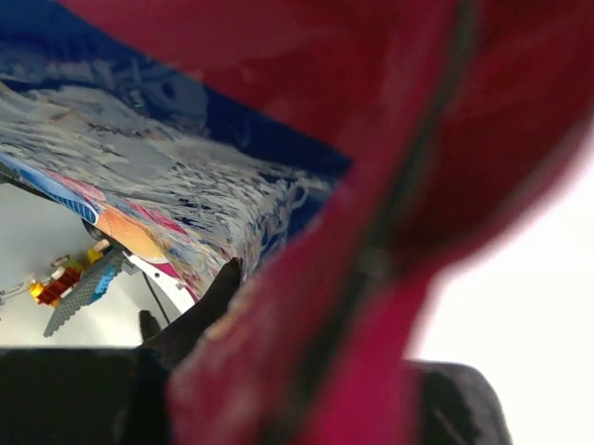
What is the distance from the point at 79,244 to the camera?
32.32 inches

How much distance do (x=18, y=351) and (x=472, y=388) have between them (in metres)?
0.04

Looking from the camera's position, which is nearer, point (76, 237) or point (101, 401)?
point (101, 401)

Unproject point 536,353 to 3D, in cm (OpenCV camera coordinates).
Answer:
(30.7, 16.9, 58.1)

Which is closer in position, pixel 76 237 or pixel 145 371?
pixel 145 371

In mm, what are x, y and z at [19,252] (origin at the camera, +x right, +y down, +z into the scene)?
(-445, 49, 664)

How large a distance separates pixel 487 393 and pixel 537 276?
609mm

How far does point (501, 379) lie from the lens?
0.60 m

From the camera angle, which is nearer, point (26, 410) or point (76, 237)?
point (26, 410)

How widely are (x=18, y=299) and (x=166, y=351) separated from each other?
0.89 metres

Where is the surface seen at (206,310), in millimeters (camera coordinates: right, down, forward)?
(-21, 20, 99)

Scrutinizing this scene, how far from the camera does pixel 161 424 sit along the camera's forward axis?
4.3 centimetres

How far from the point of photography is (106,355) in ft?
0.11

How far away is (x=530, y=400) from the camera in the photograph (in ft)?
1.94

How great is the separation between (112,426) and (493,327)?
64.4 cm

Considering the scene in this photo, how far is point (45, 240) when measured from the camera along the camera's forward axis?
0.69 m

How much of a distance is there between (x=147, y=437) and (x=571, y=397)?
66.9 cm

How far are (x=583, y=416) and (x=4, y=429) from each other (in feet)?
2.27

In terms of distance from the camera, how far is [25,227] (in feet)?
1.99

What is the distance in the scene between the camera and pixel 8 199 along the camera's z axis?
511 millimetres

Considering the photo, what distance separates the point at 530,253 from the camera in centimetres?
56.7
